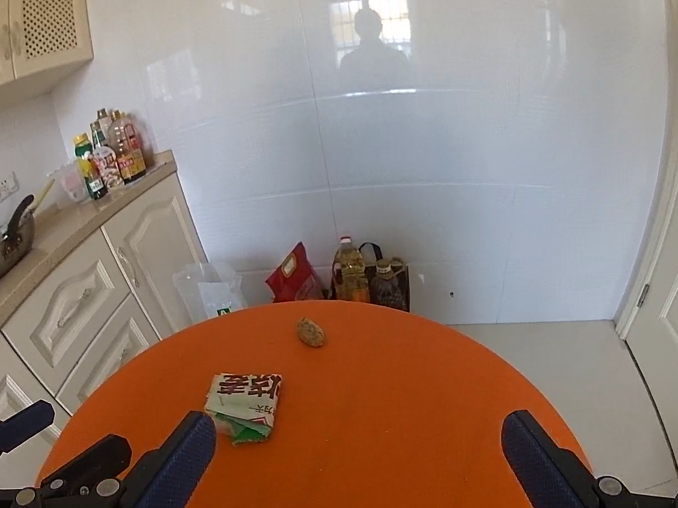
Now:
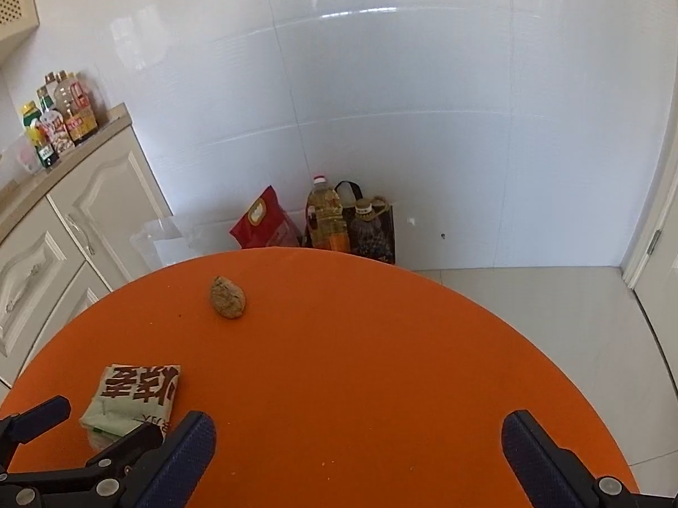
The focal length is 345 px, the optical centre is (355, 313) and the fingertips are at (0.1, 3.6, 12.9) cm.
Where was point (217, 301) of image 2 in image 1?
[305, 334]
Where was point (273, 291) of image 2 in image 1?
[344, 330]
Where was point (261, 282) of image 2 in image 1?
[334, 322]
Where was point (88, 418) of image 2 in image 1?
[210, 408]
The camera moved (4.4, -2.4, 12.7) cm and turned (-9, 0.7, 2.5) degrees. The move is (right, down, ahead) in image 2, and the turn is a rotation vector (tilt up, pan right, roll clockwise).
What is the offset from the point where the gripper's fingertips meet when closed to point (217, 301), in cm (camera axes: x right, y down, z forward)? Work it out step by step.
Same point in image 1: (305, 334)
Lens distortion: too large to triangulate
Estimated depth ≈ 24.1 cm
Right of the camera ≈ -10.2 cm
Down from the camera ≈ -0.9 cm
From the fingertips = (right, down, depth) − fingertips = (-10.2, -0.9, 24.1) − (0.1, 3.6, 12.9) = (-10.3, -4.5, 11.2) cm
Between the fingers? no
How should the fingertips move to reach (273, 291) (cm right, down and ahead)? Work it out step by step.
Same point in image 1: (344, 330)
Lens distortion: small
With the camera's turn undone = (344, 330) rotated by (9, -0.7, -2.5) degrees = (339, 276)
Disparity in x = 339 − 273 = 66 px
Pixels from centre = 339 − 355 = -16 px
Depth = (focal length × move right − pixels from centre × move ahead) ÷ disparity = (345 × 4.4 − (-16) × 12.7) ÷ 66 = (1518 − (-203.2)) ÷ 66 = 1721.2 ÷ 66 = 26.1 cm
Right of the camera = (x − centre x) × depth ÷ focal length = (273 − 355) × 26.1 ÷ 345 = -6.2 cm
Down from the camera = (y − centre y) × depth ÷ focal length = (291 − 313) × 26.1 ÷ 345 = -1.7 cm
From the fingertips = (right, down, depth) − fingertips = (-6.2, -1.7, 26.1) − (0.1, 3.6, 12.9) = (-6.3, -5.3, 13.2) cm
Between the fingers? no
